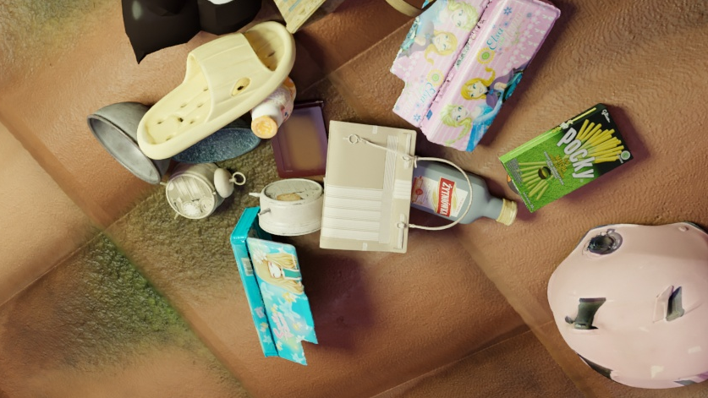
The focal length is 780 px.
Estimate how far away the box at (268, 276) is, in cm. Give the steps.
Edge pixels: (252, 207), (295, 362)
Real size ≈ 24.6 cm
Size in the image = sqrt((295 - 252)^2 + (362 - 207)^2) = 161 px
Distance from the camera = focal length * real size / size in the image = 780 * 24.6 / 161 = 119.2 cm
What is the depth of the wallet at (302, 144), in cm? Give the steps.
Edge pixels: (300, 102), (301, 178)
Real size ≈ 11.2 cm
Size in the image = sqrt((301 - 300)^2 + (178 - 102)^2) = 76 px
Distance from the camera = focal length * real size / size in the image = 780 * 11.2 / 76 = 114.9 cm
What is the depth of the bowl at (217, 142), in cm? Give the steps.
Edge pixels: (176, 161), (246, 121)
Real size ≈ 11.9 cm
Size in the image = sqrt((246 - 176)^2 + (161 - 121)^2) = 81 px
Distance from the camera = focal length * real size / size in the image = 780 * 11.9 / 81 = 114.6 cm
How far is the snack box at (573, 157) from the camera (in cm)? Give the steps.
Edge pixels: (509, 187), (618, 129)
Real size ≈ 16.1 cm
Size in the image = sqrt((618 - 509)^2 + (187 - 129)^2) = 123 px
Distance from the camera = focal length * real size / size in the image = 780 * 16.1 / 123 = 102.1 cm
